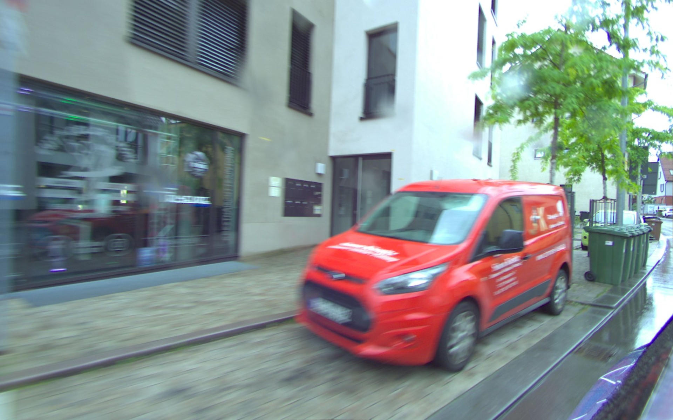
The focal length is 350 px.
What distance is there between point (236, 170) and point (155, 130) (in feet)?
6.35

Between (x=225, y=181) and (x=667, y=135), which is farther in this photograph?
(x=667, y=135)

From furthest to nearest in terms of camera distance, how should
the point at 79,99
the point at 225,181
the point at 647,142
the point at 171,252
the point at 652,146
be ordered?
the point at 647,142 → the point at 652,146 → the point at 225,181 → the point at 171,252 → the point at 79,99

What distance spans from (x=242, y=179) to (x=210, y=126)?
1237 mm

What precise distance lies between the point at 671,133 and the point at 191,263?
38.9 ft

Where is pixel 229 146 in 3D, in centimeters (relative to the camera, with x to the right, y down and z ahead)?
(-215, -121, 731)

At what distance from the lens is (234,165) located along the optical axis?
7.60m

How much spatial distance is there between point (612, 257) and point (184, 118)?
27.7 feet

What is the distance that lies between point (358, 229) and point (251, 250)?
390 centimetres

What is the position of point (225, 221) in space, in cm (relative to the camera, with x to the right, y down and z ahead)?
(-221, 30, 719)

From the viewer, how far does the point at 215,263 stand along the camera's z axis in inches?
271

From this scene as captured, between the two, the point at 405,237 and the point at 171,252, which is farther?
the point at 171,252

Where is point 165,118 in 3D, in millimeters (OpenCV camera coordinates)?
(-3013, -1520, 6297)

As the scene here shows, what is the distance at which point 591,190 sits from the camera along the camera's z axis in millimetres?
26044

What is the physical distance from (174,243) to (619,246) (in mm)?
8355

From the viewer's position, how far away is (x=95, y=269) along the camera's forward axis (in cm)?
579

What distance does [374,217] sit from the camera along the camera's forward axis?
4589 millimetres

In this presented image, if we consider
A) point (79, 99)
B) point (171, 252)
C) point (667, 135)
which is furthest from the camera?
point (667, 135)

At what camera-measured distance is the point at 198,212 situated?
40.3 feet

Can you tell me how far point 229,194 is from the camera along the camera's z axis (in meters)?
7.24

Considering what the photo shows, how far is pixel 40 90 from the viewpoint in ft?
15.9

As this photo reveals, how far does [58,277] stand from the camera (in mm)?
5143
